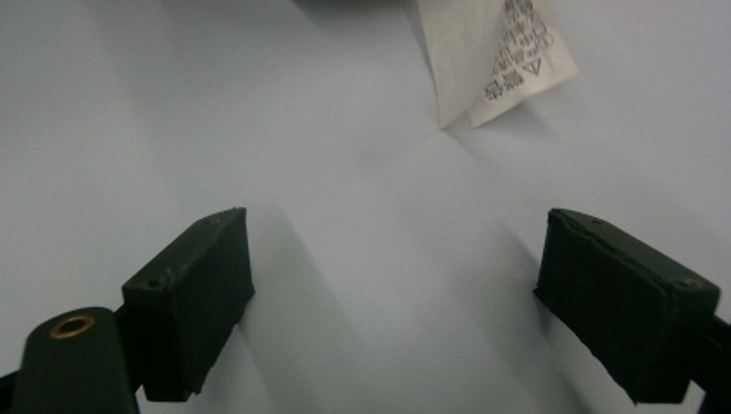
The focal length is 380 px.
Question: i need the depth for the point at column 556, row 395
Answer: Close to 10.7 cm.

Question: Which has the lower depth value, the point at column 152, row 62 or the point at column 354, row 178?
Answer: Looks like the point at column 354, row 178.

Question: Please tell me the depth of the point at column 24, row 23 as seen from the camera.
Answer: Approximately 17.8 cm.

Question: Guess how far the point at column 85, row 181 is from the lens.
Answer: Estimated at 13.8 cm.

